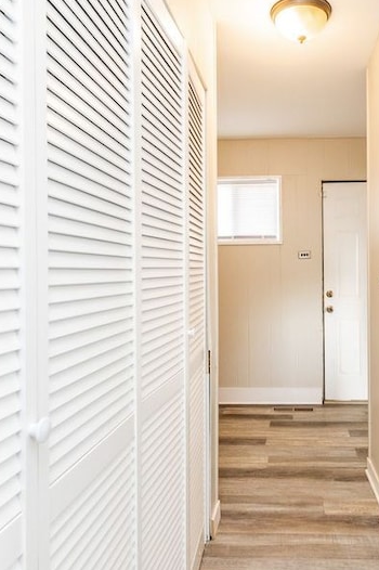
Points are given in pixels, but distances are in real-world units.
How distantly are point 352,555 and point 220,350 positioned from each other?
328 cm

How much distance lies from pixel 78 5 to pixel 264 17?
2293 millimetres

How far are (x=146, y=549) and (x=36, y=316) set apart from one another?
99 cm

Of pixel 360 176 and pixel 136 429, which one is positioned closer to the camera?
pixel 136 429

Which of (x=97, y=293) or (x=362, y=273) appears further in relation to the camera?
(x=362, y=273)

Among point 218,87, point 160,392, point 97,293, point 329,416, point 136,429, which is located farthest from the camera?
point 329,416

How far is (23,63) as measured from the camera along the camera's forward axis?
2.90 ft

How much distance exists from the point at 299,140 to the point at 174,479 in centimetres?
445

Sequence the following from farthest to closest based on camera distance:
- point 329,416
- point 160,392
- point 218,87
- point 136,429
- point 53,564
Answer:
point 329,416
point 218,87
point 160,392
point 136,429
point 53,564

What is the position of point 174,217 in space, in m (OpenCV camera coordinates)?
(-0.05, -0.23, 2.10)

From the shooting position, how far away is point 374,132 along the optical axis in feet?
11.9

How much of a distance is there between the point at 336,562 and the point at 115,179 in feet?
6.81

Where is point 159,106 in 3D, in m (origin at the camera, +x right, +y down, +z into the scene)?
(-0.09, -0.53, 1.84)

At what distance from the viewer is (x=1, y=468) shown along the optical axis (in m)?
0.85

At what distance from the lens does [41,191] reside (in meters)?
0.96

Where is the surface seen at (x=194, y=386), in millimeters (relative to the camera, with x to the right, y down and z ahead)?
(23, 410, 2533)

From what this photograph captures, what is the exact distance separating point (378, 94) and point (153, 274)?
2.30 metres

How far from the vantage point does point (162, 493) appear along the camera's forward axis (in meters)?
1.87

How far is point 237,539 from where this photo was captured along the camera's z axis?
9.65ft

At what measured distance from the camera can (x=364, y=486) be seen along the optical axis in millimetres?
3586

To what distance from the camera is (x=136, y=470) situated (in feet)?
5.09

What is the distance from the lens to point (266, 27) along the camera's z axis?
10.8 ft

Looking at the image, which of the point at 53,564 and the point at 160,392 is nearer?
the point at 53,564
